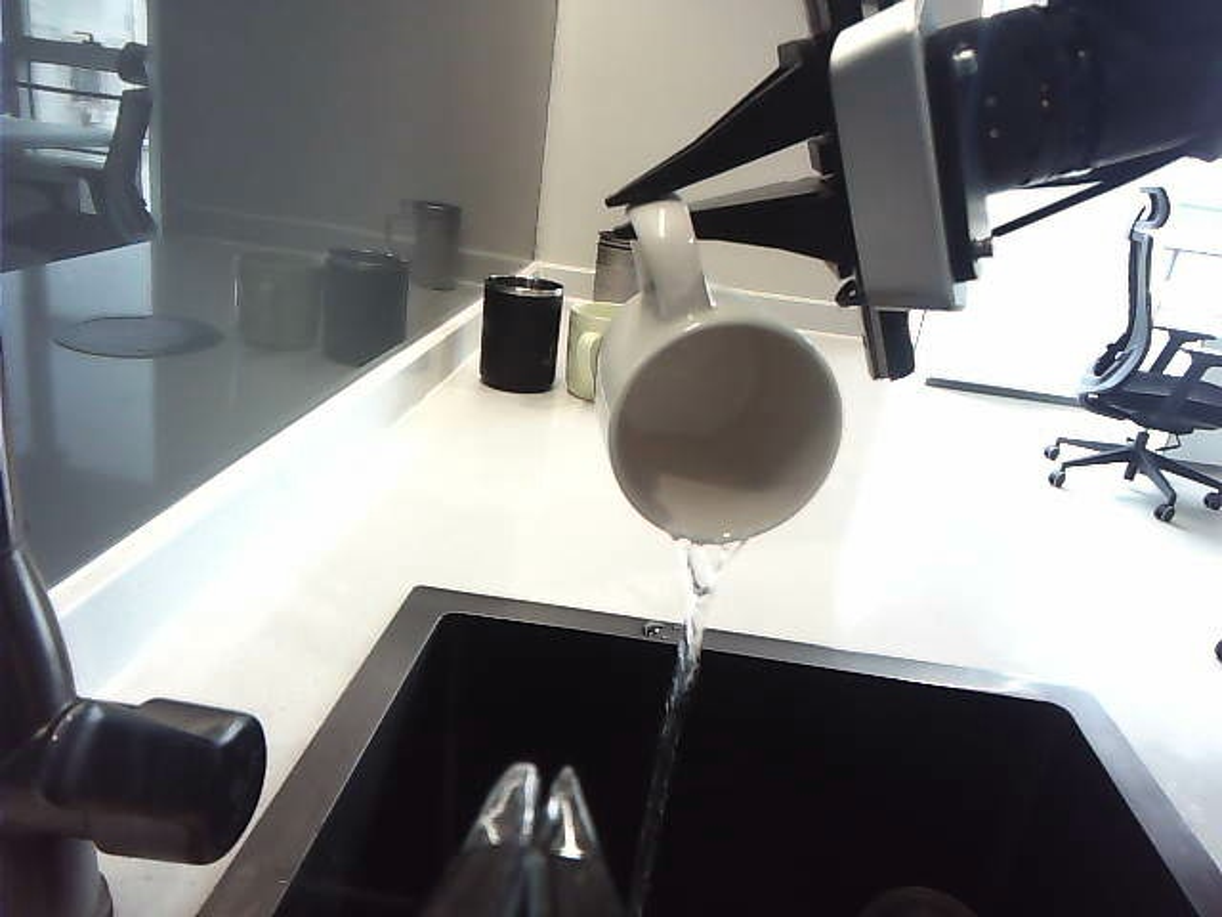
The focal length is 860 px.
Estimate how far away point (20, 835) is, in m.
0.250
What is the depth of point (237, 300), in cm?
51.2
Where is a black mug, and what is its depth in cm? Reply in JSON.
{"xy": [524, 306], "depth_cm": 88.3}
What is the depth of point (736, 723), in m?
0.492
